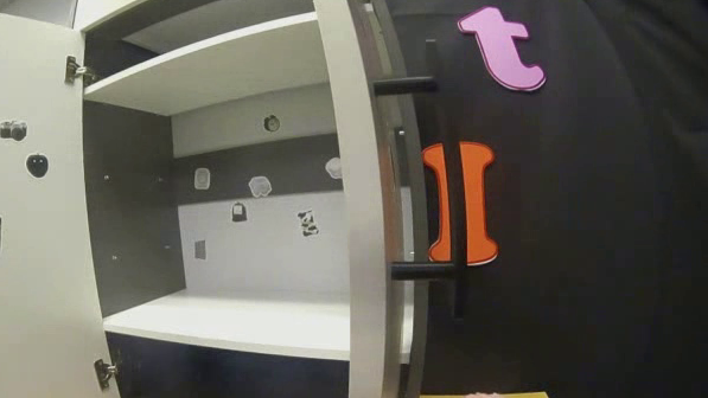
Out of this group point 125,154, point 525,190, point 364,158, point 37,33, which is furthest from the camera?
point 525,190

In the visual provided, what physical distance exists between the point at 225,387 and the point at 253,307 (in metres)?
0.226

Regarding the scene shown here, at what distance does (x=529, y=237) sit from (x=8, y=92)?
1103 mm

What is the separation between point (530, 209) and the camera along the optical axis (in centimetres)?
88.4

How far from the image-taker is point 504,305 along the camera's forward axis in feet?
2.934

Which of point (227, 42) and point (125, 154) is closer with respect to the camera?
point (227, 42)

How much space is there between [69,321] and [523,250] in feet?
3.257

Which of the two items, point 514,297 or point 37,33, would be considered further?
point 514,297

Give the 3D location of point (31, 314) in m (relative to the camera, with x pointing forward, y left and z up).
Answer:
(0.372, 0.459, -0.176)

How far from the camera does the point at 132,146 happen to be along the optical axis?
65.1 centimetres

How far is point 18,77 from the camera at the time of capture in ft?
1.252

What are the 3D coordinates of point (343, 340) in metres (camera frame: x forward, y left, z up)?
(0.470, 0.007, -0.210)

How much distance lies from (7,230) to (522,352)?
115.7cm

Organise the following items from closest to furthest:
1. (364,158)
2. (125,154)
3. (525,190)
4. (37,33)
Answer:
(364,158) < (37,33) < (125,154) < (525,190)

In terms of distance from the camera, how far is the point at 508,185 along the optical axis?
35.27 inches

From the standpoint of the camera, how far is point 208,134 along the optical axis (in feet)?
2.582

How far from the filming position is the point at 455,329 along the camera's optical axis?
3.022 ft

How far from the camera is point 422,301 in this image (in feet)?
1.316

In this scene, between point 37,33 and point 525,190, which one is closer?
point 37,33

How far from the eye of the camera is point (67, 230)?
18.42 inches

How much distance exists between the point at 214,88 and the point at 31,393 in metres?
0.689

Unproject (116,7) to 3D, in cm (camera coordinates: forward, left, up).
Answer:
(50.0, 36.9, 42.0)

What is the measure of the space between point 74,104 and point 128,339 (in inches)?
20.32
